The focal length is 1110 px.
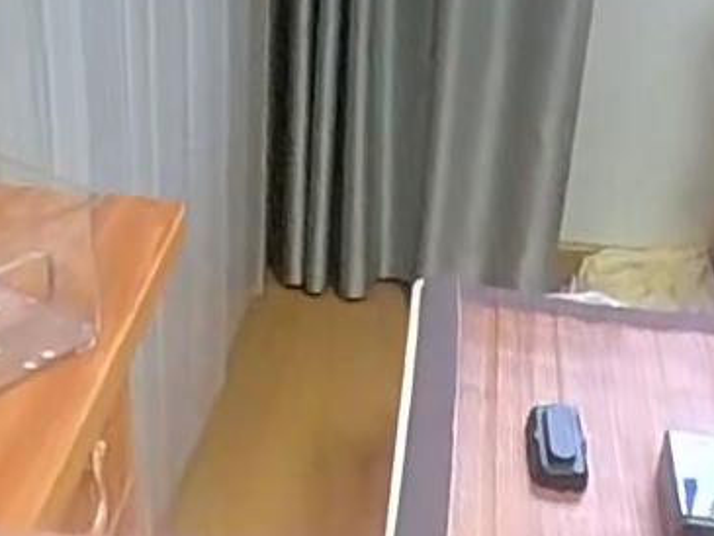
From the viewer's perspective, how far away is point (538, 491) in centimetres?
98.0

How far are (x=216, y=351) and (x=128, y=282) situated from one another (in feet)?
3.192

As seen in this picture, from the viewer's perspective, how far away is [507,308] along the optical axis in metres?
1.268

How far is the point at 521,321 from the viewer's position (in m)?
1.235

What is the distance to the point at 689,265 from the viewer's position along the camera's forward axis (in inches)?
77.00

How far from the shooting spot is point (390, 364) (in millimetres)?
1969

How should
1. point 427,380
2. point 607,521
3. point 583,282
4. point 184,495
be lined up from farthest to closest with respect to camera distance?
point 583,282 > point 184,495 > point 427,380 > point 607,521

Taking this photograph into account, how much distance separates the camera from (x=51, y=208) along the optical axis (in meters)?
0.638

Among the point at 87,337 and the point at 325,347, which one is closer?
the point at 87,337

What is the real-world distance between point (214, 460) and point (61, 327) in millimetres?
1091

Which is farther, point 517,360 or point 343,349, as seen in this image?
point 343,349

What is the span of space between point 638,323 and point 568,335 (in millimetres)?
103

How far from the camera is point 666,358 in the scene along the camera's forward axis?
115.4 cm

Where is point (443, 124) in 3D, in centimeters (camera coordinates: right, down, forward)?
(16.9, -28.2, 217.1)

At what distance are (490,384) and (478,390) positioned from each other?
1.5cm

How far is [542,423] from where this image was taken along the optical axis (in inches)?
40.12

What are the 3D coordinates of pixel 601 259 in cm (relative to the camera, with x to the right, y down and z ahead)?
(44.7, -1.6, 200.9)

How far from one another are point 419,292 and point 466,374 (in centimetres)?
17.0

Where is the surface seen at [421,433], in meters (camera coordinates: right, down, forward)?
(0.069, 0.177, 1.182)

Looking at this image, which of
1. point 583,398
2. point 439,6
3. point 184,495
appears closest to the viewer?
point 583,398

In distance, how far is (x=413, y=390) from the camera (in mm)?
1189

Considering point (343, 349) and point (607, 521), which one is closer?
point (607, 521)

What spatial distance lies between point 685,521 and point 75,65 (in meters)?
0.625
